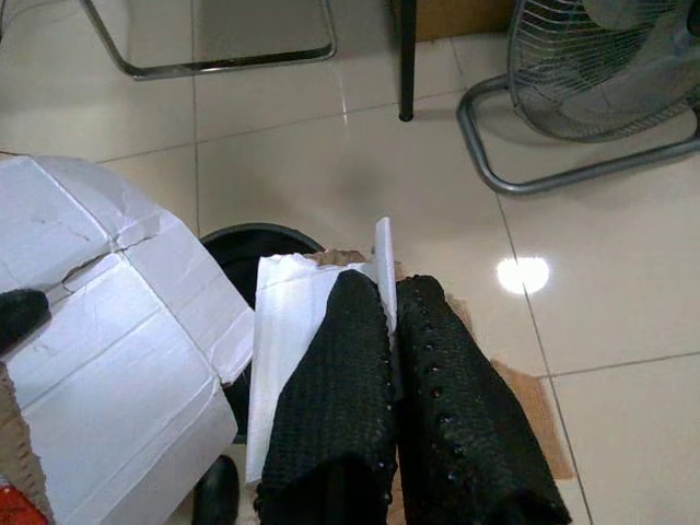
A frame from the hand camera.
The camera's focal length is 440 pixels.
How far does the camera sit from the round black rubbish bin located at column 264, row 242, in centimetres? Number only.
56.1
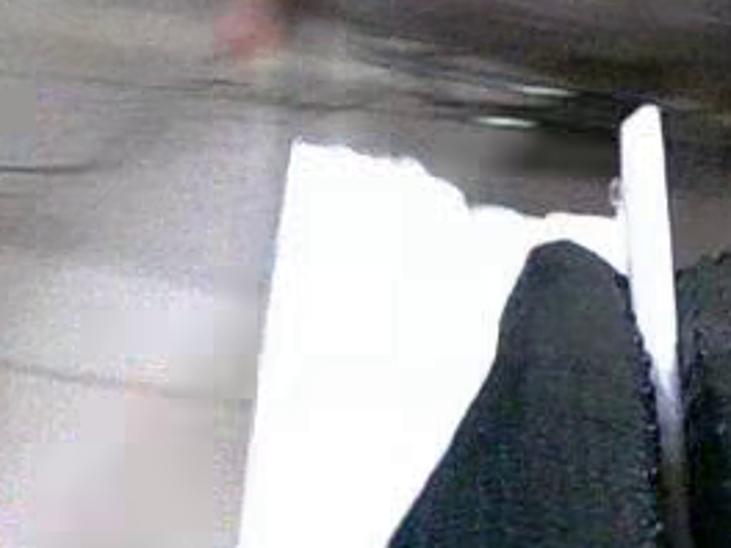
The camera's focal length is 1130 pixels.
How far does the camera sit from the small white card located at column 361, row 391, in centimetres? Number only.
11.5
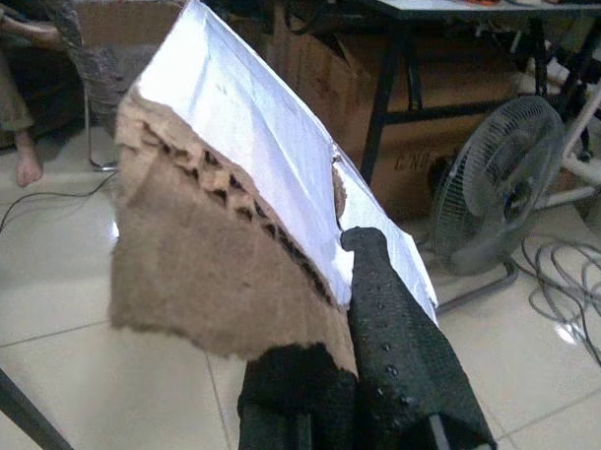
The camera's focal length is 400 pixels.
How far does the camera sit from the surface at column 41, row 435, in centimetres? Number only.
63.6
